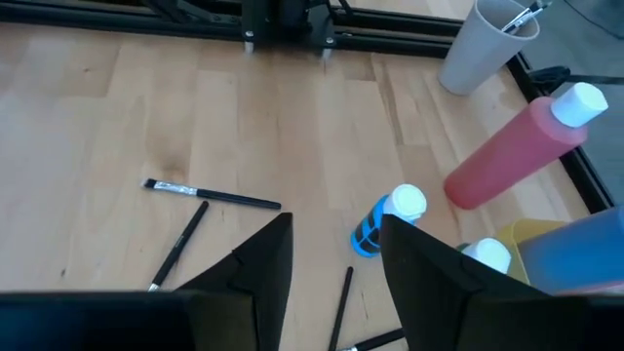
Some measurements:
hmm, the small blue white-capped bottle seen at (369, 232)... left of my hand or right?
Right
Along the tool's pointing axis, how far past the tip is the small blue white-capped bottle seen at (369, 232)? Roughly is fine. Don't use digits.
Fourteen centimetres
